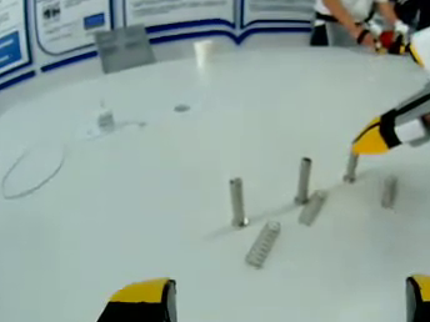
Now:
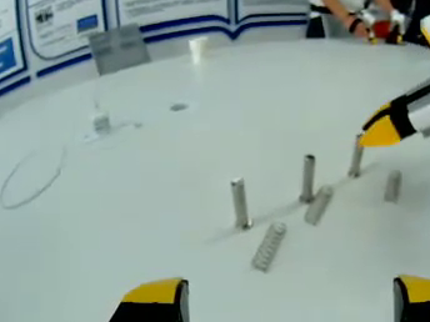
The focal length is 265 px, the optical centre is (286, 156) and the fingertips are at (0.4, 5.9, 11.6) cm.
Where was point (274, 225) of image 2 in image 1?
[269, 224]
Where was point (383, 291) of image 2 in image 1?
[383, 291]
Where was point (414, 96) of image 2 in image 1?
[402, 110]
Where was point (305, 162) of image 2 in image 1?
[302, 165]
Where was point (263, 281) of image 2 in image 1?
[256, 278]
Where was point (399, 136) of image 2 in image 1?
[387, 146]
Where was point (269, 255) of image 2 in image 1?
[264, 252]
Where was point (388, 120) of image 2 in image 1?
[377, 132]
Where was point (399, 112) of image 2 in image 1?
[388, 125]
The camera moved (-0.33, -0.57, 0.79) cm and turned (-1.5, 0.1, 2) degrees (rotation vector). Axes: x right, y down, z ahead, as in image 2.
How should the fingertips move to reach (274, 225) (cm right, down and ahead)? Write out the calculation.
Match in image 1: (269, 224)
Lens distortion: small
With the camera's turn undone = (269, 224) rotated by (1.5, -0.1, -2) degrees = (271, 217)
Parallax in y = 217 - 225 = -8 px, too small to triangulate
Depth by eye: about 26.6 cm
Right of the camera: about -1.3 cm
Down from the camera: about 7.1 cm
From the fingertips = (right, down, depth) - fingertips = (-1.3, 7.1, 26.6) - (0.4, 5.9, 11.6) = (-1.7, 1.2, 15.0) cm
Would the fingertips close on that exact spot? no
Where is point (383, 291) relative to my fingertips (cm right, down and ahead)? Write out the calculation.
Match in image 1: (383, 291)
Lens distortion: too large to triangulate
Depth by eye: about 20.0 cm
Right of the camera: about 8.4 cm
Down from the camera: about 11.9 cm
From the fingertips = (right, down, depth) - fingertips = (8.4, 11.9, 20.0) - (0.4, 5.9, 11.6) = (8.0, 6.0, 8.4) cm
Would the fingertips close on that exact spot? no
